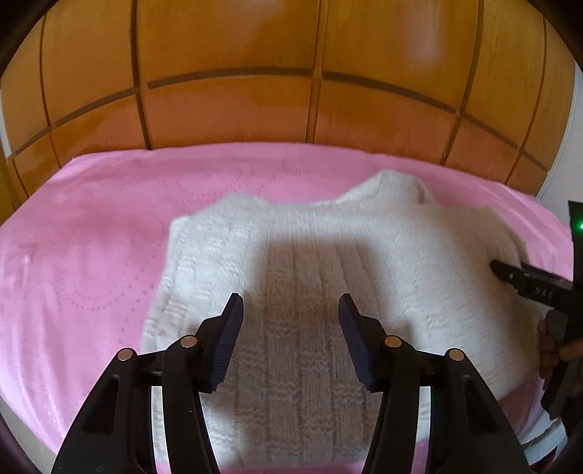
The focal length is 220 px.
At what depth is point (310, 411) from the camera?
0.091 m

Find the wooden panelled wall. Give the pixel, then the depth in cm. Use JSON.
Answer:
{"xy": [255, 73], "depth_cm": 33.8}

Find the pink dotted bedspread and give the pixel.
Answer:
(91, 263)

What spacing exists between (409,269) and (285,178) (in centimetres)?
21.4

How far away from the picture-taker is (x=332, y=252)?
158 mm

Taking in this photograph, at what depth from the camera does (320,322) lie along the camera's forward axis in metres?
0.124

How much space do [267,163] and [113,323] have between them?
310mm

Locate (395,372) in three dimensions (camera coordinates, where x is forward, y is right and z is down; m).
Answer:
(0.062, 0.037, 0.044)

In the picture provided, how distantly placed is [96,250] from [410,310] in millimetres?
305

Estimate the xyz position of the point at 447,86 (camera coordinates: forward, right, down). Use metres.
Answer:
(0.331, 0.372, -0.366)

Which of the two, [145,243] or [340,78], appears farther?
[340,78]

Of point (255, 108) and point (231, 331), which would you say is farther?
point (255, 108)

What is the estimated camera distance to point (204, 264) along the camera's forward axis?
5.78 inches

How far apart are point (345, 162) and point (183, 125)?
0.346m

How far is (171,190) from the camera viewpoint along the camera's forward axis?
0.901 ft

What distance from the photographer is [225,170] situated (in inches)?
12.54

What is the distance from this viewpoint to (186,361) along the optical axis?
0.066 meters

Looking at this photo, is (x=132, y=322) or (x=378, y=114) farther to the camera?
(x=378, y=114)

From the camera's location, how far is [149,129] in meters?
0.385

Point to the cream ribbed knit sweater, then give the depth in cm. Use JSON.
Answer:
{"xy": [328, 277], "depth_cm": 14.5}
